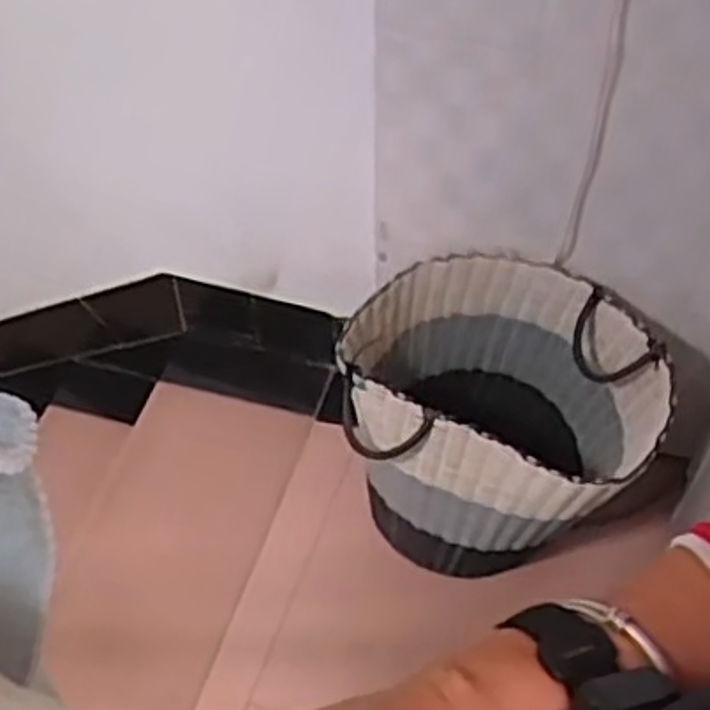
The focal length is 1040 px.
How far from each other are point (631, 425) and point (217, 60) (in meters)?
0.714

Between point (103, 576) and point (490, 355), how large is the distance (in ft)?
2.126

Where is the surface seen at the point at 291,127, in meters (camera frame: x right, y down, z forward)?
(-0.086, -0.307, 1.444)

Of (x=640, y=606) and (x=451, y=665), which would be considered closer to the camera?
(x=451, y=665)

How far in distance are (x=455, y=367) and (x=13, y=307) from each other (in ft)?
2.708

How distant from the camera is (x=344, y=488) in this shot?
1.408m

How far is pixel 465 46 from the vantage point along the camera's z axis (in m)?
1.282

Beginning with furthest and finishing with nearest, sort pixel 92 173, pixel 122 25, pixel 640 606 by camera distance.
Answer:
pixel 92 173 → pixel 122 25 → pixel 640 606

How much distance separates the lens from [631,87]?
1.122 meters

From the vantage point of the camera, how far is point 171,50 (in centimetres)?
139.2

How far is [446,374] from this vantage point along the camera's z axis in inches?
60.63

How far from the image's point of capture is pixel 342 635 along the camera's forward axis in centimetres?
137.5

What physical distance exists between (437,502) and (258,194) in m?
0.524

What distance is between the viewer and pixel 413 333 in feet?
4.810

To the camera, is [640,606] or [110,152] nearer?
[640,606]

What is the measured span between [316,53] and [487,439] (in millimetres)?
539

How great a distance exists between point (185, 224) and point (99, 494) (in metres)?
0.422

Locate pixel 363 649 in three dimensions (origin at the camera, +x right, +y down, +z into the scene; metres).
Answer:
(0.012, 0.393, 1.367)

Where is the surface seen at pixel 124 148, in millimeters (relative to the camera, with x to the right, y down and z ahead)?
(-330, -293, 1514)

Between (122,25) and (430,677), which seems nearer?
(430,677)

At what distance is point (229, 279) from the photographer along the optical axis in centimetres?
161.6

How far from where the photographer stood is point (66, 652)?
1412 mm

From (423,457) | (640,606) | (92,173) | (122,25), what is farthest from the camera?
(92,173)
